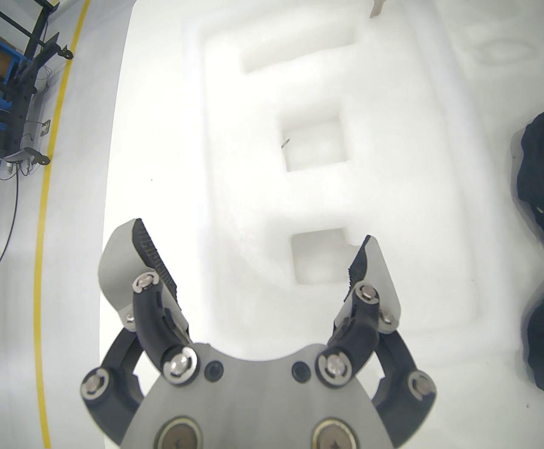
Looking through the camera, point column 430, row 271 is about 15 cm away.
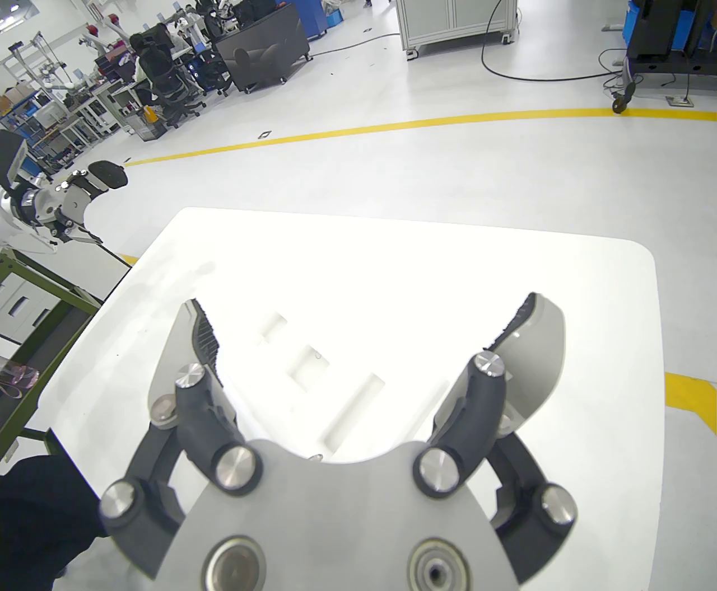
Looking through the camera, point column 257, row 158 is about 234 cm away.
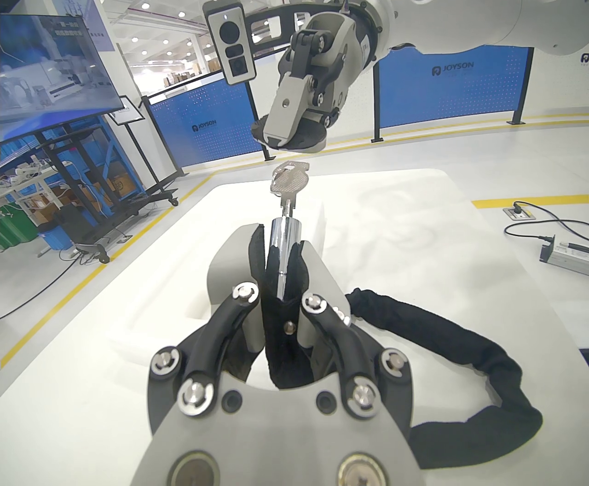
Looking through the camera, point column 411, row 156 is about 204 cm away.
